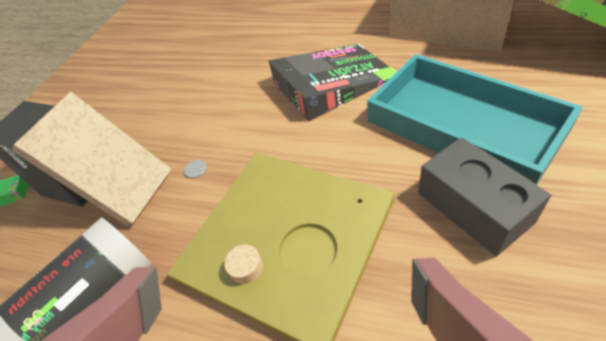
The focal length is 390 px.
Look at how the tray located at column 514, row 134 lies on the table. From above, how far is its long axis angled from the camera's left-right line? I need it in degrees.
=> 41 degrees
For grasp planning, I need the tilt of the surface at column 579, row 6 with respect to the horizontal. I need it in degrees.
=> 90 degrees
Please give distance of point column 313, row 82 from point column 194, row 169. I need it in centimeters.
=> 12.8 cm
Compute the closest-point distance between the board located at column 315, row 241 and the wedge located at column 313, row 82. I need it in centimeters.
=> 5.5 cm
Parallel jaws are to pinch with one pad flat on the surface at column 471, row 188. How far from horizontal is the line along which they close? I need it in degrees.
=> 90 degrees
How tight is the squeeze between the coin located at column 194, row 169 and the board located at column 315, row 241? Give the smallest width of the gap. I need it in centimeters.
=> 3.7 cm
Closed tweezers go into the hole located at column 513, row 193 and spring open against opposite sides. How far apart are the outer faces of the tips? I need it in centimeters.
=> 1.6 cm
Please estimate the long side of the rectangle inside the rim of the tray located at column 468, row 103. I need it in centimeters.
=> 12.7 cm
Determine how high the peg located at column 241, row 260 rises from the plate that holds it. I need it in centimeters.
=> 1.0 cm
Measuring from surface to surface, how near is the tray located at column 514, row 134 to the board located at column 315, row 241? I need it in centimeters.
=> 5.7 cm
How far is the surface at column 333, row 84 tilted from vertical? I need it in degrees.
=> 75 degrees
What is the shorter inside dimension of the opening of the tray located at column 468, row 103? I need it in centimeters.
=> 6.5 cm
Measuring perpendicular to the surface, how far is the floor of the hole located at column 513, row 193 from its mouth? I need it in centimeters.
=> 0.5 cm
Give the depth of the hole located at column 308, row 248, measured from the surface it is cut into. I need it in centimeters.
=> 0.4 cm
